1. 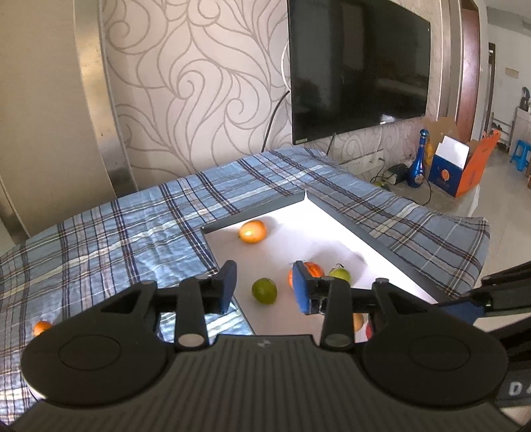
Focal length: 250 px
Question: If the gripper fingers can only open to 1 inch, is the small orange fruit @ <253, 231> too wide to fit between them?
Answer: yes

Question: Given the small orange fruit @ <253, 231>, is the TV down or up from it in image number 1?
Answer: up

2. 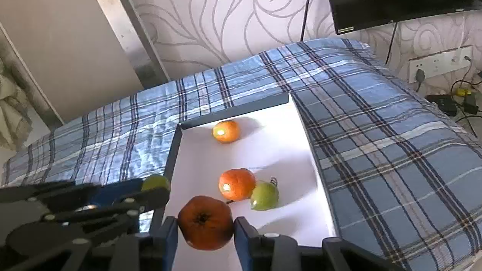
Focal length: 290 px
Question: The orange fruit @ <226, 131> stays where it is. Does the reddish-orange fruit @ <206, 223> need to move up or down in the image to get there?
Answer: up

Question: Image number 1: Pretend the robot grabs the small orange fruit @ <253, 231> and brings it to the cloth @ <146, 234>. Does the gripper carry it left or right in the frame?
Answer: left

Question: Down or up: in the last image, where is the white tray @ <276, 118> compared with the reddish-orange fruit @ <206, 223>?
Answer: up

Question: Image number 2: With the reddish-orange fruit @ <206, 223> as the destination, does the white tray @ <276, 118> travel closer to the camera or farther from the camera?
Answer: closer

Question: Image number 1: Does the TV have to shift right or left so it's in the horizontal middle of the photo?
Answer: left

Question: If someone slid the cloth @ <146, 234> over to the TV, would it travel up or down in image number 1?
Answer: up

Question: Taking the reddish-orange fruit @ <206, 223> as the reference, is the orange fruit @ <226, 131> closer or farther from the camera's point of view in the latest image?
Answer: farther

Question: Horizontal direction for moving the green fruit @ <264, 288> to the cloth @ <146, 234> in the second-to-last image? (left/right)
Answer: left

